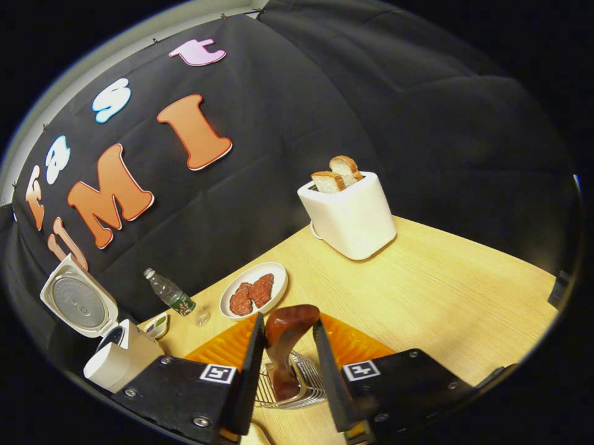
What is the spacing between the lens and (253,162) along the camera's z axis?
590 millimetres

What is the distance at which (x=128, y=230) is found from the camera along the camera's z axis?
496mm

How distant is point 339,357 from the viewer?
0.080m

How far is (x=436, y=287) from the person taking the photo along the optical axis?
0.751 feet

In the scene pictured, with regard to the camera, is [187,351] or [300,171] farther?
[300,171]

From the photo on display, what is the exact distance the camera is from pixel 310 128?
23.93 inches

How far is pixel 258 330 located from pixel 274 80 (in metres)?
0.766

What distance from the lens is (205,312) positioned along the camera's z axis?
1.397 feet

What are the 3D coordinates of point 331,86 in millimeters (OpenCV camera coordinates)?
(137, -570, 563)

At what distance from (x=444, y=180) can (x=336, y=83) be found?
0.535 m

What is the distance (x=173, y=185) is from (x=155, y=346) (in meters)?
0.529

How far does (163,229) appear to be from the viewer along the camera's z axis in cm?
54.4

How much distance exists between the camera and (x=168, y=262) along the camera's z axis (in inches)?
22.60

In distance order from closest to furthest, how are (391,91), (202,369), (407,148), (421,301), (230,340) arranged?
(202,369), (230,340), (421,301), (391,91), (407,148)

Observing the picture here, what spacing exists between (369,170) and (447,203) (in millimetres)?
326

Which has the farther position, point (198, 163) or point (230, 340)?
point (198, 163)

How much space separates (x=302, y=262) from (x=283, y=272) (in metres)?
0.058

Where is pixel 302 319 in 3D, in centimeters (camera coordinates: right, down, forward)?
(0.4, 6.5, 10.4)

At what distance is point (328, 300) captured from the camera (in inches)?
12.80

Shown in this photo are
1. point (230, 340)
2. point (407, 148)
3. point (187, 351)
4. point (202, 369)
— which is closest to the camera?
point (202, 369)

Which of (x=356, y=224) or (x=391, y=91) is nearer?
(x=356, y=224)

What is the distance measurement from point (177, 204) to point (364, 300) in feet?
1.923

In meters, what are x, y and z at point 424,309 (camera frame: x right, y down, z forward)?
(0.179, 0.133, 0.209)
